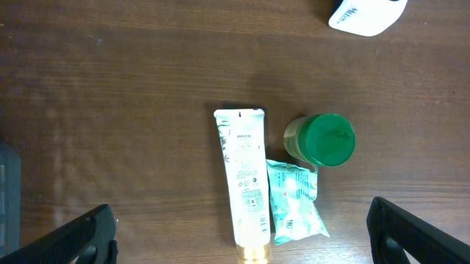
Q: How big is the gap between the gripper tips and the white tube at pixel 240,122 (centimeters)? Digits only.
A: 25.0
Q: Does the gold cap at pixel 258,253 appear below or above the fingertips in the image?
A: below
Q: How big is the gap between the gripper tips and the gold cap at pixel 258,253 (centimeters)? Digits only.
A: 25.5
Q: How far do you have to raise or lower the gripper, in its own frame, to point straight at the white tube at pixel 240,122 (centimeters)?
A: 6.4 down
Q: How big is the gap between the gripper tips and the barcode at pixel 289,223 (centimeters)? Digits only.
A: 27.8
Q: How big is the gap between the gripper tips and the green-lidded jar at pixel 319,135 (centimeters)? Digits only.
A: 22.1
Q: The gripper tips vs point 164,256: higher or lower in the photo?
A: higher
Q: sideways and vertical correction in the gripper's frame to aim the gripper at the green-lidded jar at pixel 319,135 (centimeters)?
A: 10.1 right and 5.8 down
